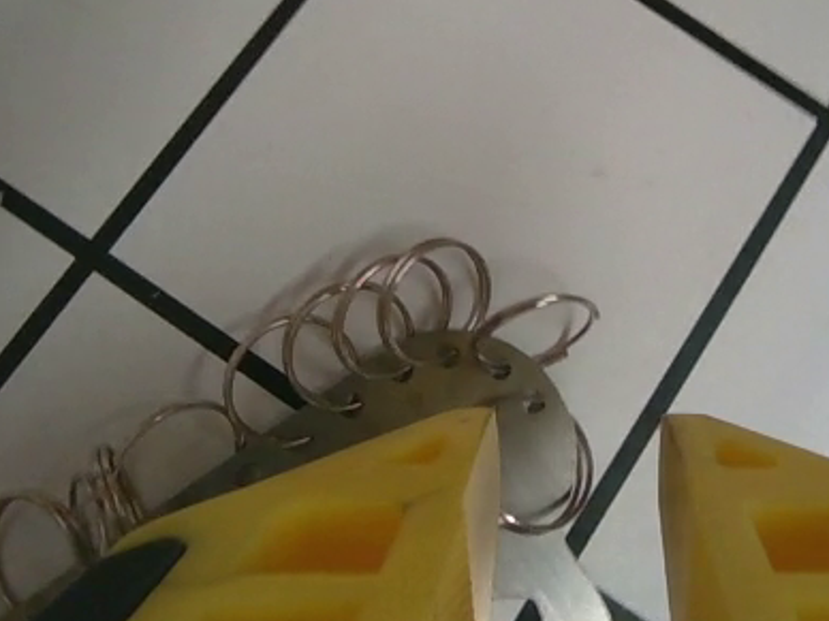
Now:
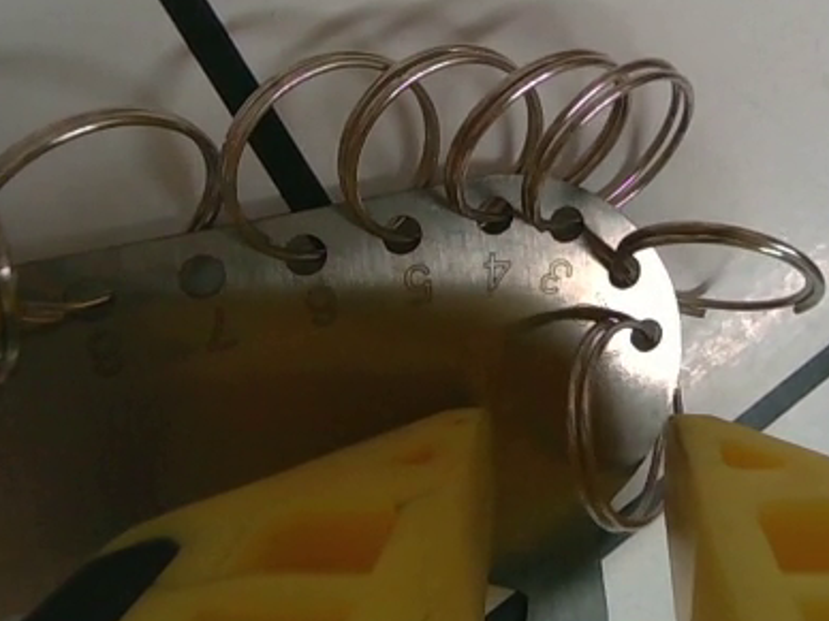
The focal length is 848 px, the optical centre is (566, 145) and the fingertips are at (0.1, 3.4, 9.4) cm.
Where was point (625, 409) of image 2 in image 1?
[531, 456]
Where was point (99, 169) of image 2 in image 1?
[177, 443]
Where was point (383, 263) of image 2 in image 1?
[341, 427]
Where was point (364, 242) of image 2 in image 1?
[326, 420]
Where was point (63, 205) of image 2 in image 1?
[166, 470]
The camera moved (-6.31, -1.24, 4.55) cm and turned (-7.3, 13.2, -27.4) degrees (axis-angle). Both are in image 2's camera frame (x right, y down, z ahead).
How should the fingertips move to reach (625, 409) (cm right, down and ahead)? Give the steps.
Same point in image 1: (531, 456)
Lens distortion: small
Without the rotation = (531, 456) rotated by (7.3, -13.2, 27.4) degrees = (223, 257)
Shift in x = 223 - 625 = -402 px
Pixels from centre = 223 - 566 = -343 px
Depth = (focal length * move right - pixels from centre * move ahead) / shift = (848 * (-6.31) - (-343) * 4.55) / (-402) = (-5350.88 - (-1560.65)) / (-402) = -3790.23 / (-402) = 9.4 cm
Right of the camera = (x - centre x) * depth / focal length = (625 - 566) * 9.4 / 848 = 0.7 cm
Down from the camera = (y - centre y) * depth / focal length = (409 - 145) * 9.4 / 848 = 2.9 cm
Offset = (right, down, depth) - fingertips = (0.7, 2.9, 9.4) - (0.1, 3.4, 9.4) = (0.6, -0.5, 0.0) cm
Between the fingers? yes
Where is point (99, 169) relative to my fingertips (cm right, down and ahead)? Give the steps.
Same point in image 1: (177, 443)
Lens distortion: small
Without the rotation = (177, 443) rotated by (7.3, -13.2, 27.4) degrees = (-160, 80)
Shift in x = -160 - 99 = -259 px
Pixels from centre = -160 - 566 = -726 px
Depth = (focal length * move right - pixels from centre * move ahead) / shift = (848 * (-6.31) - (-726) * 4.55) / (-259) = (-5350.88 - (-3303.3)) / (-259) = -2047.58 / (-259) = 7.9 cm
Right of the camera = (x - centre x) * depth / focal length = (99 - 566) * 7.9 / 848 = -4.4 cm
Down from the camera = (y - centre y) * depth / focal length = (169 - 145) * 7.9 / 848 = 0.2 cm
Offset = (right, down, depth) - fingertips = (-4.4, 0.2, 7.9) - (0.1, 3.4, 9.4) = (-4.5, -3.2, -1.5) cm
Between the fingers? no
